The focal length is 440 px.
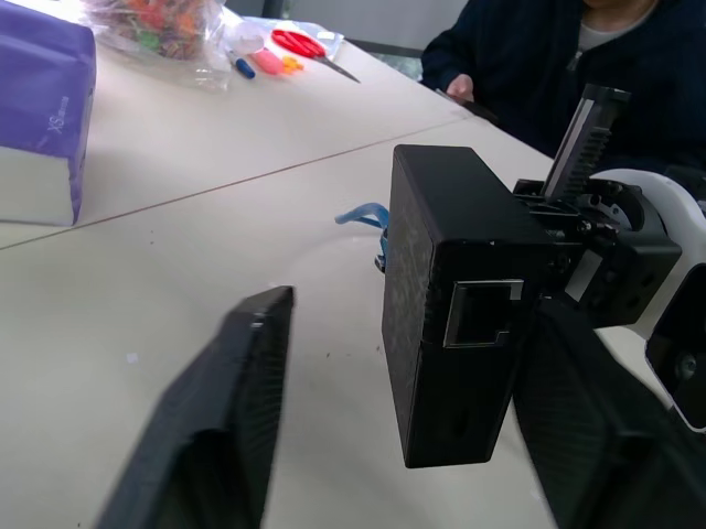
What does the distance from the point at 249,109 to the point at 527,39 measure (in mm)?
637

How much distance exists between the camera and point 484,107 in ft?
2.61

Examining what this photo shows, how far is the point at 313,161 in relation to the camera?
0.38 m

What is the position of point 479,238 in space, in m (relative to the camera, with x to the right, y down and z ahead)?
(0.021, -0.005, 0.073)

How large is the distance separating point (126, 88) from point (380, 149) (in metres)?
0.23

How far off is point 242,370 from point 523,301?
4.9 cm

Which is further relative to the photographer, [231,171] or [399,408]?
[231,171]

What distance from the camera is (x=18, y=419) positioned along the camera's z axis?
0.508ft

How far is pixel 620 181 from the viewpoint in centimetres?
16.2

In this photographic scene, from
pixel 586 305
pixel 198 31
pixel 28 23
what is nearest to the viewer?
pixel 586 305

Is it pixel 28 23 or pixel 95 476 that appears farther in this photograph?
pixel 28 23

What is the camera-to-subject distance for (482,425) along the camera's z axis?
3.59 inches

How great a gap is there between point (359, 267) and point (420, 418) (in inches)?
7.98

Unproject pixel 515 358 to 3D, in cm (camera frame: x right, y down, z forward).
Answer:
(3.1, 1.7, 8.3)

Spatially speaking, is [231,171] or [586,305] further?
[231,171]

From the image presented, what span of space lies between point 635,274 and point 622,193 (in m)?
0.03

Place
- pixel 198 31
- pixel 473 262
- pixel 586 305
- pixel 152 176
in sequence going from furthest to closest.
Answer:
pixel 198 31
pixel 152 176
pixel 586 305
pixel 473 262

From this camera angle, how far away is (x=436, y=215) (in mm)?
80

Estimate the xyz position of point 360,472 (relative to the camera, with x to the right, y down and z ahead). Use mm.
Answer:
(3, 86, 183)

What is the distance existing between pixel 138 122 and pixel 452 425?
322 millimetres

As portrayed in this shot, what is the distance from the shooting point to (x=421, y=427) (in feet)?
0.29

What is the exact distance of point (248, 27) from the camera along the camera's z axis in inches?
18.32

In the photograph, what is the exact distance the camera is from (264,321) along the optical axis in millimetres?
78
